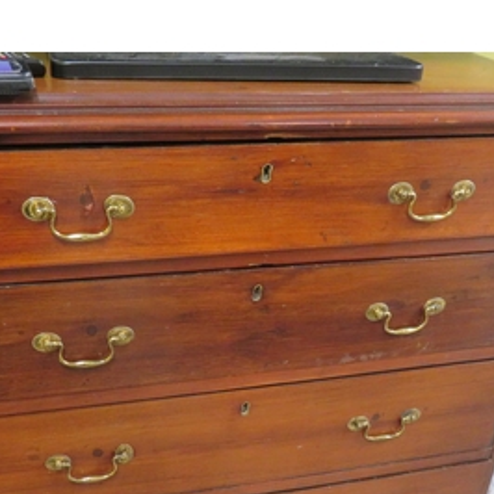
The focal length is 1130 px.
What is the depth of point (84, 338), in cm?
137.8
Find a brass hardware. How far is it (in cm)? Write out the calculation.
Location: (51, 216)
Endpoints: (25, 216), (132, 212)
Apparent span = sqrt((132 - 25)^2 + (216 - 212)^2) = 107 px
Real span: about 12.1 cm
Depth = focal length * real span / apparent span = 1130 * 12.1 / 107 = 127.8 cm
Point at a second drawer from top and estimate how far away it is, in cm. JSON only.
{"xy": [208, 327], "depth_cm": 142.0}
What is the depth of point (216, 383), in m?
1.472
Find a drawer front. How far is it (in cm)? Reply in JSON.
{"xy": [205, 201], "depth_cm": 132.6}
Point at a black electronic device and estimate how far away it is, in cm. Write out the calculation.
Location: (240, 67)
Endpoints: (51, 64), (422, 67)
Apparent span = sqrt((422 - 51)^2 + (67 - 64)^2) = 371 px
Real span: about 45.5 cm
Depth = focal length * real span / apparent span = 1130 * 45.5 / 371 = 138.6 cm
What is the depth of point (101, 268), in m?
1.334
